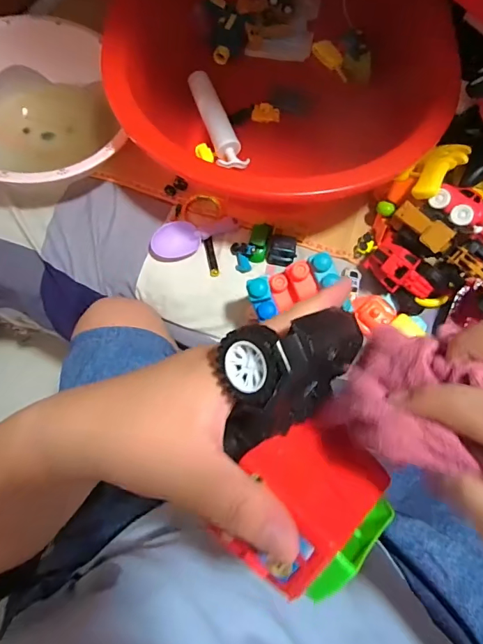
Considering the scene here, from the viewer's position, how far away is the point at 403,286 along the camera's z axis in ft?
1.94

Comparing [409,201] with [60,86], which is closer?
[409,201]

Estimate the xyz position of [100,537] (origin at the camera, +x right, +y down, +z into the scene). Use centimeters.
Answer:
(-14.9, 22.4, 51.1)

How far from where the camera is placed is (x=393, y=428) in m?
0.18

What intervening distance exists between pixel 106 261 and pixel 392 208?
0.46 meters

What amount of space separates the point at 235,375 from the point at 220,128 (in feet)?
2.02

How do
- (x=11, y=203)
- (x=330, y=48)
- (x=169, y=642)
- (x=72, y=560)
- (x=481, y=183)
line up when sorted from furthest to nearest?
(x=330, y=48) > (x=11, y=203) > (x=481, y=183) > (x=72, y=560) > (x=169, y=642)

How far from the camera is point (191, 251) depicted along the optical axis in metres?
0.67

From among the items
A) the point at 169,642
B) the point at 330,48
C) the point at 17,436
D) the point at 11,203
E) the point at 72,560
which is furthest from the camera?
the point at 330,48

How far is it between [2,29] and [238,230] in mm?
503

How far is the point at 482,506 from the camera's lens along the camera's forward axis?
185 millimetres

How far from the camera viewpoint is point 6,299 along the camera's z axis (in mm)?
762

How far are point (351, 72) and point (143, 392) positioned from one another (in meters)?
0.81

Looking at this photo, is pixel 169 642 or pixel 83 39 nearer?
pixel 169 642

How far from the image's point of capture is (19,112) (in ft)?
2.32

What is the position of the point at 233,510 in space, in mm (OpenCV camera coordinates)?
(-2, 80, 204)

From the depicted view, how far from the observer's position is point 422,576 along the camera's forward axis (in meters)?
0.49

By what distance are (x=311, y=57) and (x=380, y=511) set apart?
0.86 m

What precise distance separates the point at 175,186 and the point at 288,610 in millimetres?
602

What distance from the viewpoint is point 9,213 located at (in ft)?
2.23

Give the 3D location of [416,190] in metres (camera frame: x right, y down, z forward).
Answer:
(0.259, -0.198, 0.585)

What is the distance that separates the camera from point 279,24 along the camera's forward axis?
80.1cm
